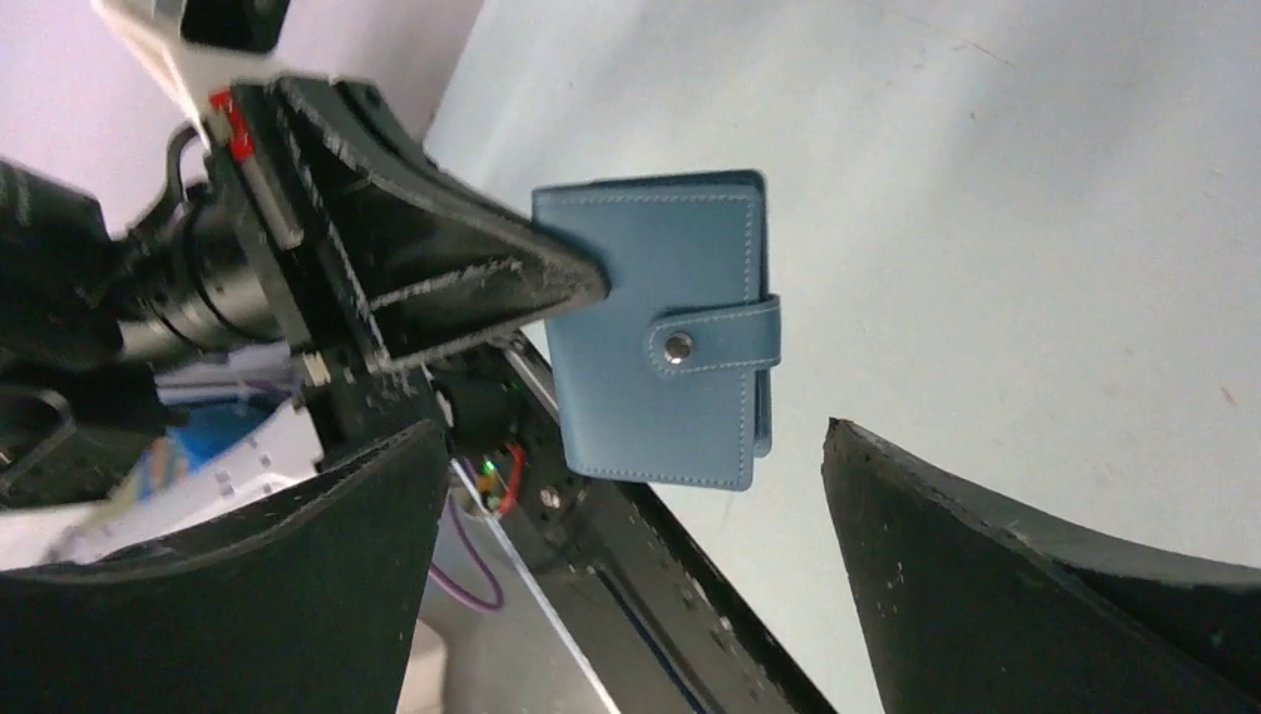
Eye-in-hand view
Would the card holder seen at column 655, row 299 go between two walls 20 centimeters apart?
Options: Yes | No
Yes
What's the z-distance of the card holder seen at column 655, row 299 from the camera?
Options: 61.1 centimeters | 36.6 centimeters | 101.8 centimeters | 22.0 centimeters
22.0 centimeters
